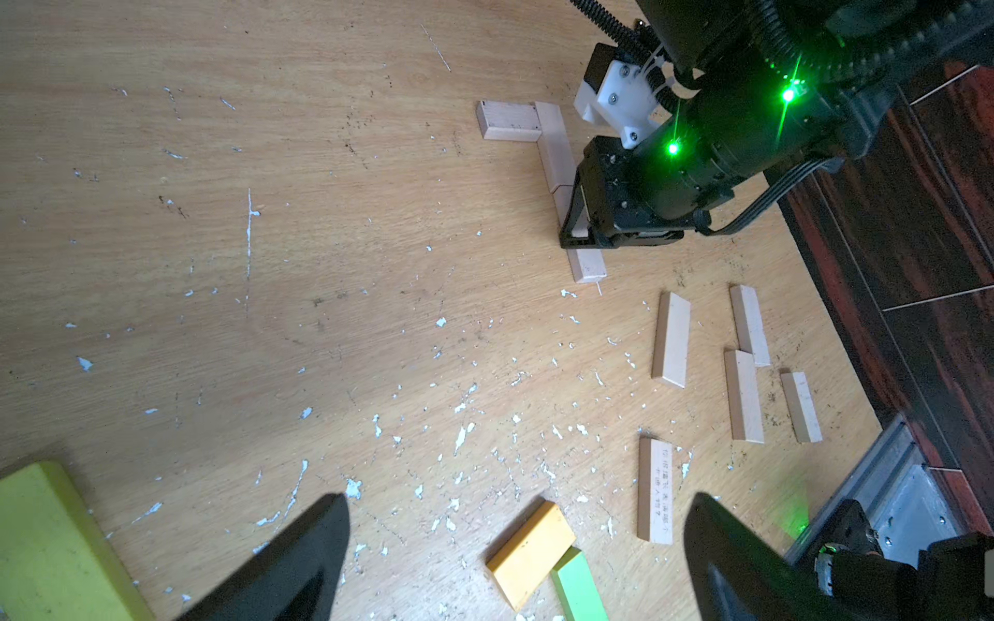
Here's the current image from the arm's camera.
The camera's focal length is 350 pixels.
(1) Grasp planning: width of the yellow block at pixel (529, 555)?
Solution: Roughly 3 centimetres.
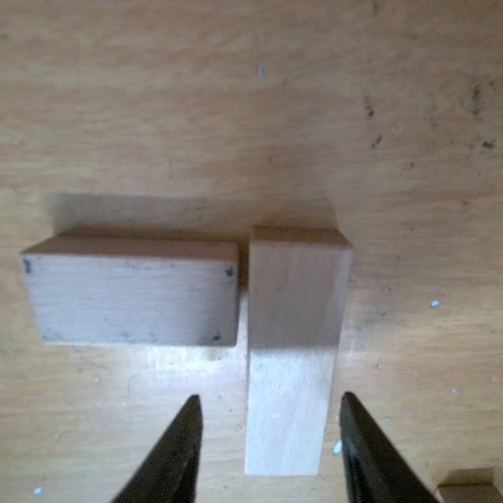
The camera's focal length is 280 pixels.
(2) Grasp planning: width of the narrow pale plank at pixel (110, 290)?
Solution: Roughly 3 centimetres.
